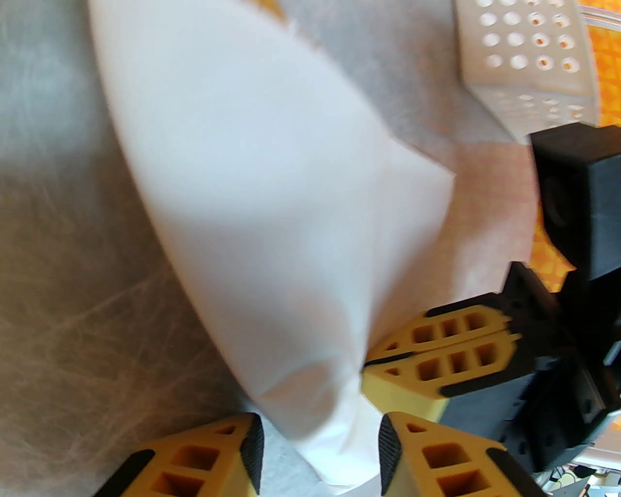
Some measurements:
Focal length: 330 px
(1) Along the viewing direction, how far away is point (489, 116)? Tell me briefly.
Solution: The estimated depth of point (489, 116) from the camera is 19.8 cm.
(2) Along the viewing direction, how far away is point (359, 379)? Tell me briefly.
Solution: The estimated depth of point (359, 379) from the camera is 12.6 cm.
(3) Along the viewing direction, how far away is point (492, 415)? Tell me briefly.
Solution: The estimated depth of point (492, 415) from the camera is 10.0 cm.
(4) Along the viewing direction, how far away is point (219, 386)? Tell me briefly.
Solution: The estimated depth of point (219, 386) from the camera is 8.3 cm.
(5) Along the viewing direction, how far away is point (491, 69)? Tell me briefly.
Solution: The estimated depth of point (491, 69) from the camera is 13.1 cm.
(6) Along the viewing direction, how far away is point (436, 200)? Tell me briefly.
Solution: The estimated depth of point (436, 200) from the camera is 14.8 cm.
